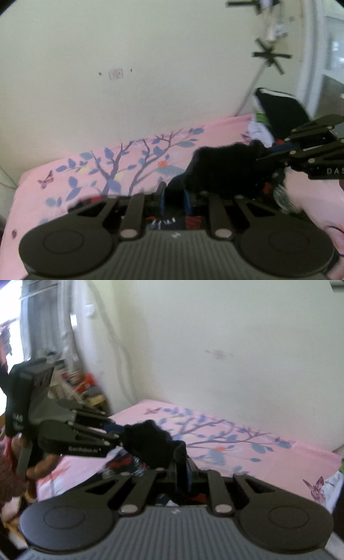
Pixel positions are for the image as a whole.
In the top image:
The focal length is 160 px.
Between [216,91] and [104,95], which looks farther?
[216,91]

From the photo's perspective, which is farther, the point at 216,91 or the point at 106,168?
the point at 216,91

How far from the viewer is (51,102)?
363 millimetres

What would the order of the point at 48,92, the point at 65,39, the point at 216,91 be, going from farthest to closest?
1. the point at 216,91
2. the point at 48,92
3. the point at 65,39

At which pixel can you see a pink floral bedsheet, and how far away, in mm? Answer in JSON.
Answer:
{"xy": [86, 170], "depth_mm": 372}

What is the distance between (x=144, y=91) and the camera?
17.91 inches

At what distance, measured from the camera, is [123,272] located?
0.117 ft

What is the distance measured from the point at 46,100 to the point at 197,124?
51.2 centimetres

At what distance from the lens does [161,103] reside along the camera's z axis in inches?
19.45

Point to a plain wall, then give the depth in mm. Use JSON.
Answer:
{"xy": [129, 53], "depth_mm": 378}

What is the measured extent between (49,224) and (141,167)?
323 mm

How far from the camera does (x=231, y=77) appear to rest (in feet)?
1.677

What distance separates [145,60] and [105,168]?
0.318 m

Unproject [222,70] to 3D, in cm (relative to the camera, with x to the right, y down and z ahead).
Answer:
(16.4, -26.7, 49.0)

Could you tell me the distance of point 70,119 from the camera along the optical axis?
0.417 m

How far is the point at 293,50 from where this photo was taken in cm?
47.8

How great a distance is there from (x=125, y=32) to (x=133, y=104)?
0.729 ft

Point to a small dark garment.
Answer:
(223, 165)

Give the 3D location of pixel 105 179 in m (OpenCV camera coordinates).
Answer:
(-0.163, 0.075, 0.341)

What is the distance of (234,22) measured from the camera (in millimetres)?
390
